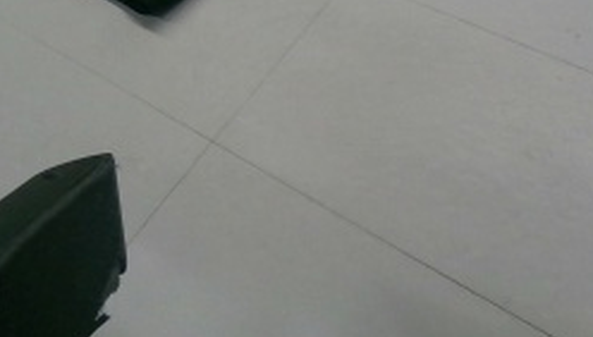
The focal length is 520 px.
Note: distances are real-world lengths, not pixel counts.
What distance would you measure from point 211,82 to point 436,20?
0.299ft

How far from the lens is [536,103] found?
17.8 centimetres

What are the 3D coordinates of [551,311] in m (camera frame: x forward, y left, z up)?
(0.148, -0.074, -0.042)

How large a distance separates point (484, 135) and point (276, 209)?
2.97 inches

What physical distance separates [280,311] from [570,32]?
0.488ft

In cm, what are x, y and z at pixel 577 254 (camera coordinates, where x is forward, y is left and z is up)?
(15.4, -8.6, -2.6)

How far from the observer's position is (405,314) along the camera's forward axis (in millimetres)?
153

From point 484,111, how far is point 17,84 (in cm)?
17.8

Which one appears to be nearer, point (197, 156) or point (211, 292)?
point (211, 292)

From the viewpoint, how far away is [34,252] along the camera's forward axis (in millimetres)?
69

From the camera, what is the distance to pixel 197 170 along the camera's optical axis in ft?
0.595

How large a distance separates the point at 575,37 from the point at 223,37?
13.7 cm

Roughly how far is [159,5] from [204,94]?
0.045 m

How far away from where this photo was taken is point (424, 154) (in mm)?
175

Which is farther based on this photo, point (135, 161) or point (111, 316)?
point (135, 161)

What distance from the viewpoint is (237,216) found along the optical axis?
0.565 ft

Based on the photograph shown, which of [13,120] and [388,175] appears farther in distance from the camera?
[13,120]

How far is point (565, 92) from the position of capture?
0.179 m

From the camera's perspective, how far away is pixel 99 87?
0.665 ft

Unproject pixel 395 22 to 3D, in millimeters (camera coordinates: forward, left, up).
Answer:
(201, -39, 58)

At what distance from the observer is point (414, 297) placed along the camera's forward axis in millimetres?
155

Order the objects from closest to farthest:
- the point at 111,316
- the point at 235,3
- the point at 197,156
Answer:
the point at 111,316 → the point at 197,156 → the point at 235,3

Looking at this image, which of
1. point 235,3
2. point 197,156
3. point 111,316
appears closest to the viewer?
point 111,316
